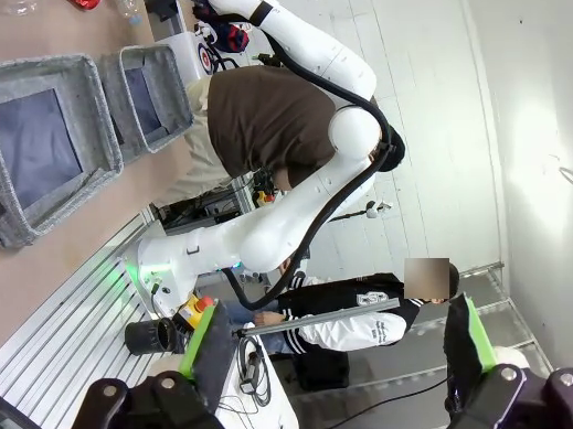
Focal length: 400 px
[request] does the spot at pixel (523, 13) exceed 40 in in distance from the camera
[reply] Yes
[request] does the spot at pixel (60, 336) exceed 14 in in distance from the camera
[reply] Yes
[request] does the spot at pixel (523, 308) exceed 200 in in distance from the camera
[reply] No
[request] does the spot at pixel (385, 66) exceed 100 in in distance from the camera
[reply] Yes
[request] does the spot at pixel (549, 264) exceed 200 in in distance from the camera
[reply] No
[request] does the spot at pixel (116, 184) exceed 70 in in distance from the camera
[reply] No
